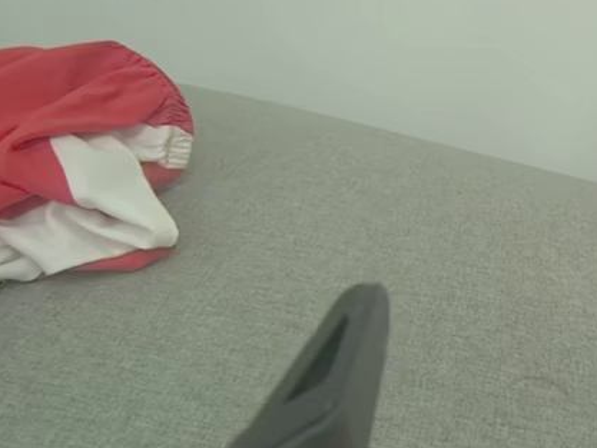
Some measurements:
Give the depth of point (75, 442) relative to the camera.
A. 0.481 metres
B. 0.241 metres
B.
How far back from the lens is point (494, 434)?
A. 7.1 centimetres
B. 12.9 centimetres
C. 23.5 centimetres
C.
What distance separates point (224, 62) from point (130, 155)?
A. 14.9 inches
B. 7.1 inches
A.
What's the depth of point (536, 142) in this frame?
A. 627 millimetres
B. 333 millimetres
A.
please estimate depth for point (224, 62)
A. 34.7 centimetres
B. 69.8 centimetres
B.
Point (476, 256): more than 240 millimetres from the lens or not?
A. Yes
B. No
A.
